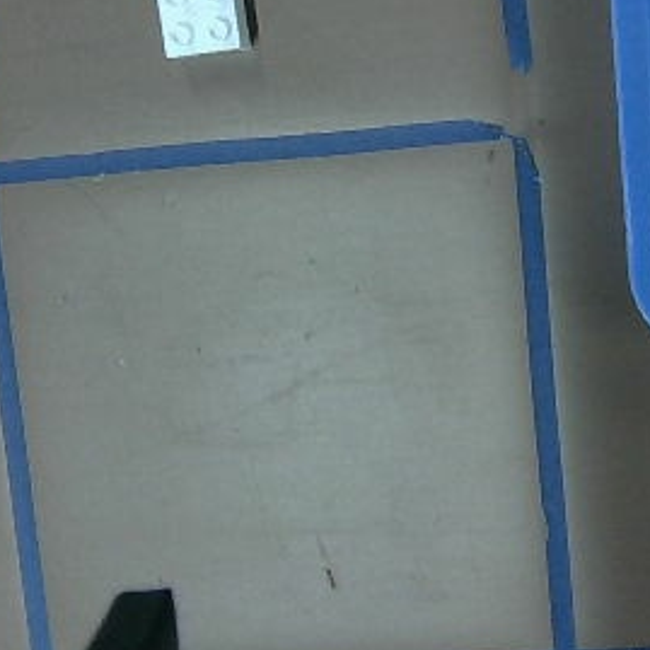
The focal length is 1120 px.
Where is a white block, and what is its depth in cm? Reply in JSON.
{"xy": [204, 22], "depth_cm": 46.1}
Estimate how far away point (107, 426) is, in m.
0.503
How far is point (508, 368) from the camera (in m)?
0.487
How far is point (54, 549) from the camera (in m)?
0.512
